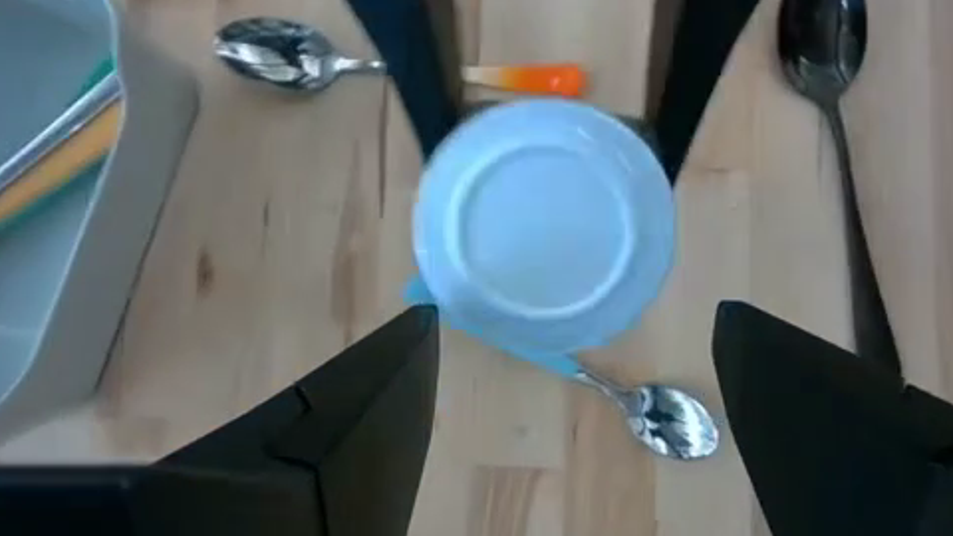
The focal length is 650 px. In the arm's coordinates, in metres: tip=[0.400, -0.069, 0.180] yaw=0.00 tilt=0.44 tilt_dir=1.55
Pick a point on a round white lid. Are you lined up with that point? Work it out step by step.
Round white lid: pixel (544, 235)
Going straight down, the gripper lands at: (578, 327)
Gap right in the image ~ -0.006 m
Gap up in the image ~ 0.016 m
Image right, in the arm's axes = (cos(yaw), sin(yaw)) = (cos(0.00), sin(0.00)) = (1.000, 0.000)
Image up, in the arm's axes = (-sin(yaw), cos(yaw)) = (0.000, 1.000)
Move = gap right * image right + gap up * image up = -0.006 * (1.000, 0.000) + 0.016 * (0.000, 1.000) = (-0.006, 0.016) m
New position = tip + move = (0.400, -0.069) + (-0.006, 0.016) = (0.394, -0.053) m
Distance to move = sqrt((-0.006)**2 + 0.016**2) = 0.017 m
Lined up (within 0.02 m)? 0.017 < 0.02, so yes
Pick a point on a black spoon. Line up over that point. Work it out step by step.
Black spoon: pixel (828, 52)
Going straight down, the gripper lands at: (578, 327)
Gap right in the image ~ 0.134 m
Gap up in the image ~ 0.111 m
Image right, in the arm's axes = (cos(yaw), sin(yaw)) = (cos(0.00), sin(0.00)) = (1.000, 0.000)
Image up, in the arm's axes = (-sin(yaw), cos(yaw)) = (0.000, 1.000)
Move = gap right * image right + gap up * image up = 0.134 * (1.000, 0.000) + 0.111 * (0.000, 1.000) = (0.134, 0.111) m
New position = tip + move = (0.400, -0.069) + (0.134, 0.111) = (0.534, 0.042) m
Distance to move = sqrt(0.134**2 + 0.111**2) = 0.174 m
Already lined up (within 0.02 m)? 0.174 >= 0.02, so no
